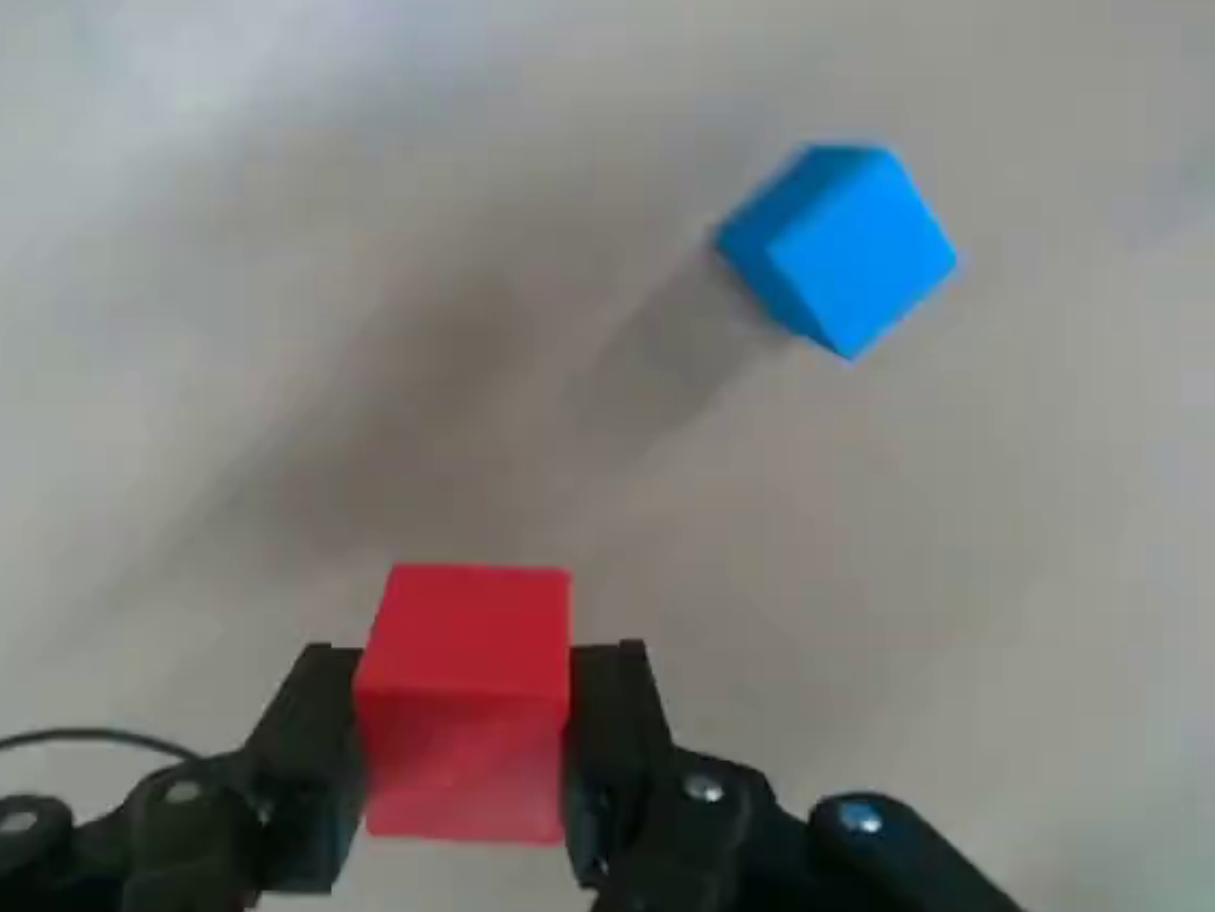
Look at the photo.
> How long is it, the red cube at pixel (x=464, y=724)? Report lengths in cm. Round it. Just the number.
4
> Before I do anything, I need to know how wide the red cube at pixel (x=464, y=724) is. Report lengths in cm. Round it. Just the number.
3
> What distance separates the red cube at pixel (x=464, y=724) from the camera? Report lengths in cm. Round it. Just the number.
12
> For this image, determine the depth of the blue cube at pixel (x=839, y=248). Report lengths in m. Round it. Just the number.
0.19
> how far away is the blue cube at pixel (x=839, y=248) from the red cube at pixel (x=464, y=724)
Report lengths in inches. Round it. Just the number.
5
